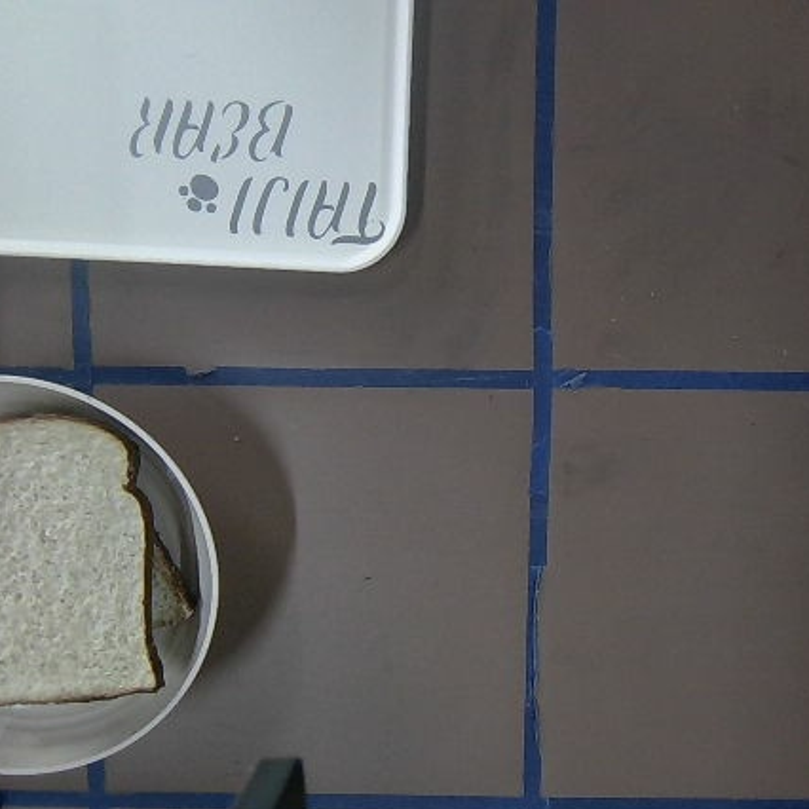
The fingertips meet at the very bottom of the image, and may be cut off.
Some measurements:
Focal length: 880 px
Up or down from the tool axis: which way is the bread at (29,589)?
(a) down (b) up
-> a
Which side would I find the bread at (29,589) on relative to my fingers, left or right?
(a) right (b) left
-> b
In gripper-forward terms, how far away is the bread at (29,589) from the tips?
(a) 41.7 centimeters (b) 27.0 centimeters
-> b
